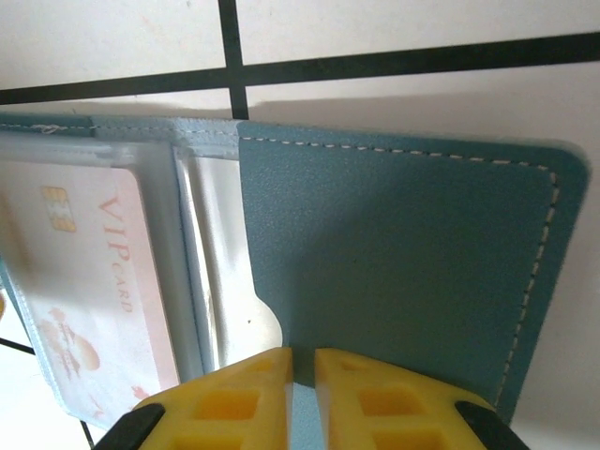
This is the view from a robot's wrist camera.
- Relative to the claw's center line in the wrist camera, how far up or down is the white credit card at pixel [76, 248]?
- up by 0.027 m
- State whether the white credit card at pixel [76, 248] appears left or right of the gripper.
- left
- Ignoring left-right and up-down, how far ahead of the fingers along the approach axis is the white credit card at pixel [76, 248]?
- 0.012 m
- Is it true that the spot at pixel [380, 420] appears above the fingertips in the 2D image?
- no
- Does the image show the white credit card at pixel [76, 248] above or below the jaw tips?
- above
